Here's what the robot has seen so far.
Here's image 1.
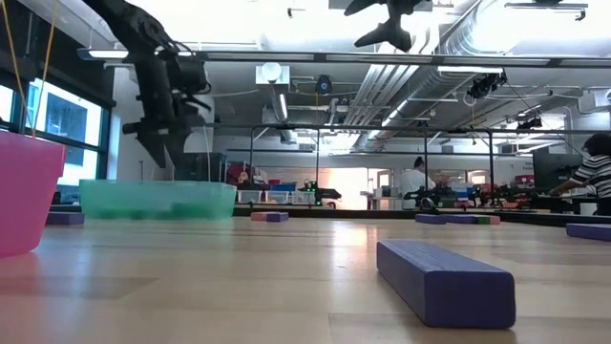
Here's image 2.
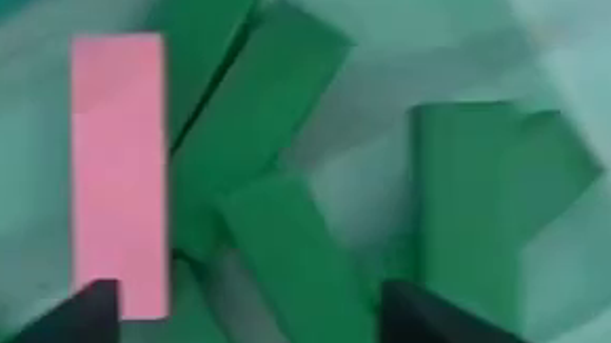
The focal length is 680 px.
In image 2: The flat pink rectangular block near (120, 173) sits 6 inches from the camera.
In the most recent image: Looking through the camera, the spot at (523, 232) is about 8 inches away.
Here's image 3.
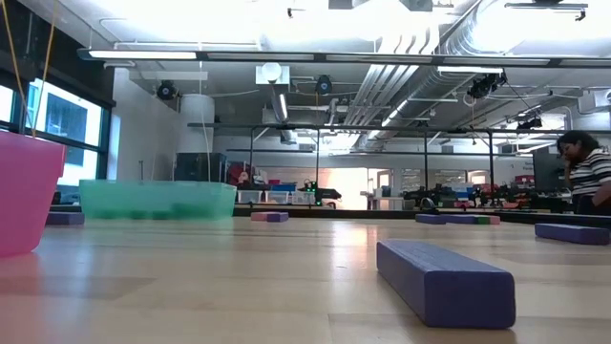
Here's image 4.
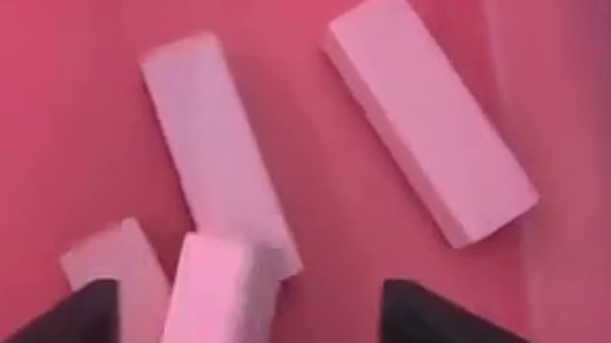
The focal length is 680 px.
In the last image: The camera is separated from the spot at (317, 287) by 8 inches.
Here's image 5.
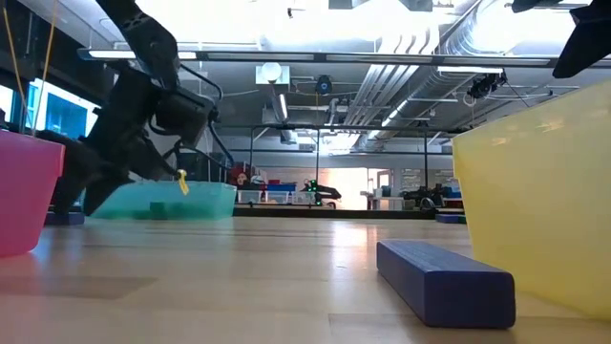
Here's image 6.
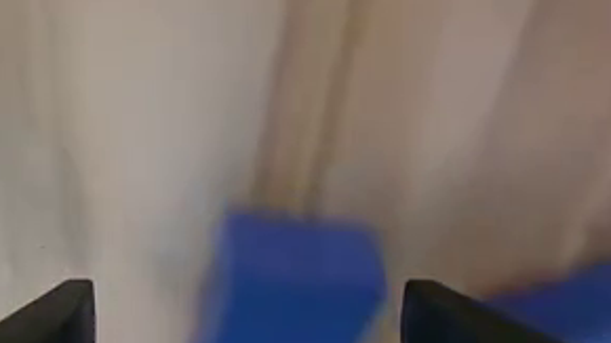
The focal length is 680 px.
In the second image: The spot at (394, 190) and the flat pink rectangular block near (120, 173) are 3 inches apart.
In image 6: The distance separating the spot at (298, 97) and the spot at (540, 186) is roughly 2 inches.
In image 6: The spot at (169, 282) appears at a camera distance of 5 inches.
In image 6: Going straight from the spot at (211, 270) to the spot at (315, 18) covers 2 inches.
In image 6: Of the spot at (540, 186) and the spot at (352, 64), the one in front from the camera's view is the spot at (352, 64).
